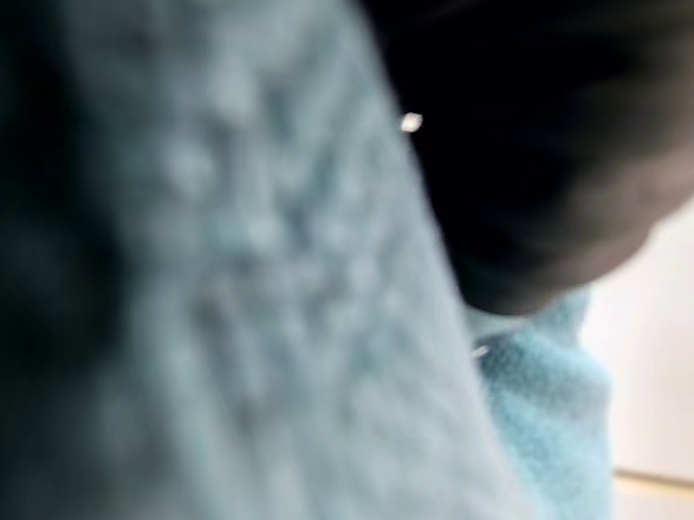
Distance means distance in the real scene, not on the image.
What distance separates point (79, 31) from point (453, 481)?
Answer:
0.081 metres
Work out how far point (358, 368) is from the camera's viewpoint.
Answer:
0.061 metres
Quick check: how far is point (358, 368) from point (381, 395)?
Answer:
0.006 metres
